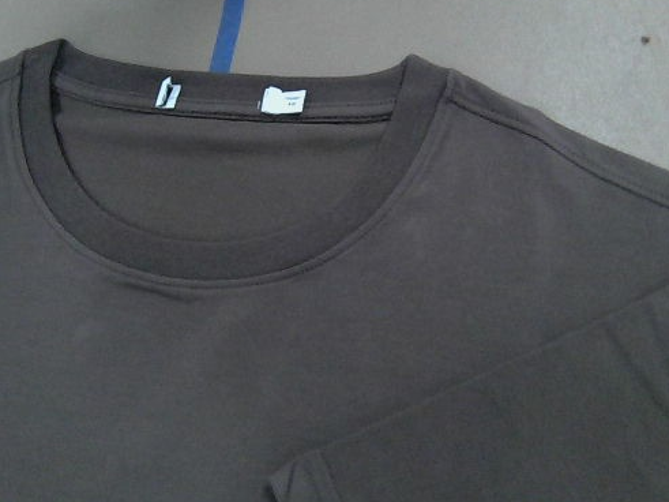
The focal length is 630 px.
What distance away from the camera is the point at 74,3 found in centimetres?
31.0

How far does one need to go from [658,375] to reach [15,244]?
0.265 m

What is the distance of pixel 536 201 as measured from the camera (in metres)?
0.258

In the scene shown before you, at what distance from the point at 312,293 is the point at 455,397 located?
0.221ft

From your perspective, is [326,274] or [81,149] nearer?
[326,274]

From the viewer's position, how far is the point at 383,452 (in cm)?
23.4

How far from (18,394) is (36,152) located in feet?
0.362

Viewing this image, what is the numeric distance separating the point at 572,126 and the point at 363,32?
102 mm

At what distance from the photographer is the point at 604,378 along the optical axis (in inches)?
9.27

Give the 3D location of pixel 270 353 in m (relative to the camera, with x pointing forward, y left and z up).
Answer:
(0.248, 0.025, -0.041)

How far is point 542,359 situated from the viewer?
23.9 cm

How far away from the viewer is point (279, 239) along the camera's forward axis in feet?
0.862

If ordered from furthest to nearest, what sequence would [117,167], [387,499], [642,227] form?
[117,167] > [642,227] > [387,499]

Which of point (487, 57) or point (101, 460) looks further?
point (487, 57)

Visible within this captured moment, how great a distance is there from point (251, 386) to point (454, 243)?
0.099m

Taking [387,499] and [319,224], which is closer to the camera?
[387,499]

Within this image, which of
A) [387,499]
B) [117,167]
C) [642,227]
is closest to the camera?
[387,499]

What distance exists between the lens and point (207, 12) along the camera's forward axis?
30.1cm

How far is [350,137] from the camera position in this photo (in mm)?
275

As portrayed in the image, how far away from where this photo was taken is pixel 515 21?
11.21 inches

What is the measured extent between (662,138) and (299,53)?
0.159m

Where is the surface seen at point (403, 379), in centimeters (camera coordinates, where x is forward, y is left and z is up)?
(24.1, -2.6, -4.9)

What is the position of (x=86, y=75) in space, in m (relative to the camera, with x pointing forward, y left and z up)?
(0.296, 0.119, 0.084)
